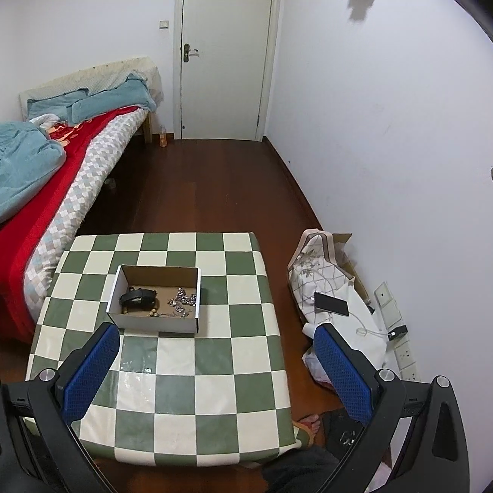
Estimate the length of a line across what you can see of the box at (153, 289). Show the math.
True size ≈ 13.9 cm
Opposite edges: (152, 332), (154, 266)
Size in the image = sqrt((154 - 152)^2 + (332 - 266)^2) = 66 px
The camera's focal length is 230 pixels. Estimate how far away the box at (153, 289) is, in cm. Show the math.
Depth = focal length * true size / size in the image = 230 * 13.9 / 66 = 48.4 cm
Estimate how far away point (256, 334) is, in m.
0.468
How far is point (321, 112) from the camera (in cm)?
108.5
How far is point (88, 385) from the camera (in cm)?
7.3
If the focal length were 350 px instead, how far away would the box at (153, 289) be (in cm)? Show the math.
Depth = focal length * true size / size in the image = 350 * 13.9 / 66 = 73.7 cm
